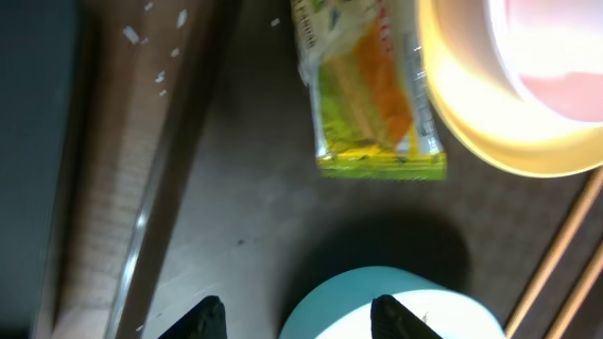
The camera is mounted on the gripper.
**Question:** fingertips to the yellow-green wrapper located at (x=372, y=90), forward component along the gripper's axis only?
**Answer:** 3.1 in ahead.

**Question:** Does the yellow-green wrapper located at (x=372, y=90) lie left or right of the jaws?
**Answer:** Confirmed: right.

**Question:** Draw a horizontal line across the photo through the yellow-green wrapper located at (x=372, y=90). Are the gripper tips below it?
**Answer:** Yes.

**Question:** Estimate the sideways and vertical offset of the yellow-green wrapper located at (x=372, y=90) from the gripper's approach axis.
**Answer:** It's 1.3 in right and 1.8 in up.

